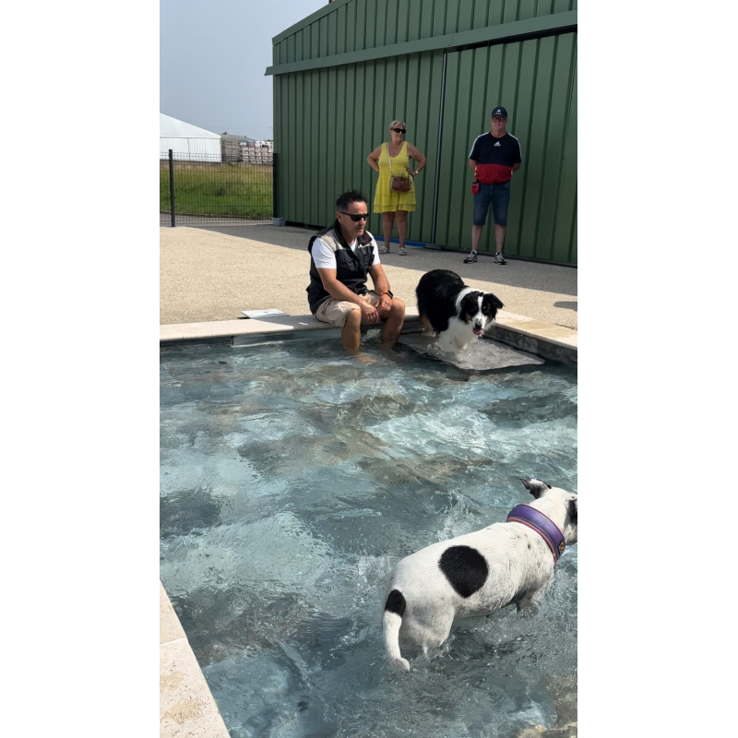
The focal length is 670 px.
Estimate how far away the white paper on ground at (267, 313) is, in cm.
514.5
